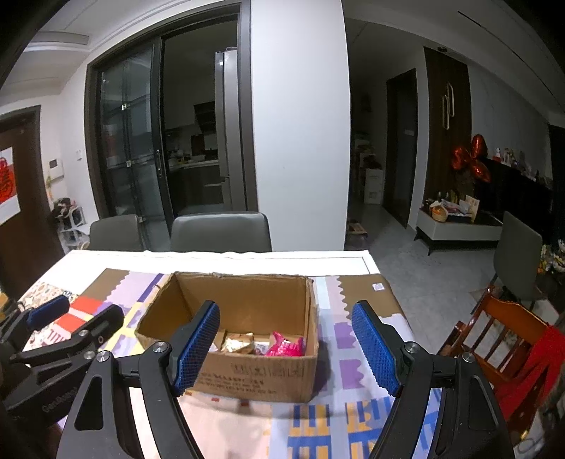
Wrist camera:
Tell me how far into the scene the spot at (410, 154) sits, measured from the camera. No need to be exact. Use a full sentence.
The camera is separated from the spot at (410, 154) by 226 cm.
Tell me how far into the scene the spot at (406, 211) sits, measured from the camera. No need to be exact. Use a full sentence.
The camera is separated from the spot at (406, 211) by 253 cm.
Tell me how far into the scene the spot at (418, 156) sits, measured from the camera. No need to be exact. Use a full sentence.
The camera is separated from the spot at (418, 156) by 204 cm.
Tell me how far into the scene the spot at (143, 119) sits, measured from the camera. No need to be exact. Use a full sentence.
The camera is separated from the spot at (143, 119) by 121 cm.
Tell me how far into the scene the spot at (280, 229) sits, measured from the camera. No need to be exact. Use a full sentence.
The camera is separated from the spot at (280, 229) by 148 cm.
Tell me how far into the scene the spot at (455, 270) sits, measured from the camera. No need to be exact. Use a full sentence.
The camera is separated from the spot at (455, 270) by 166 cm.
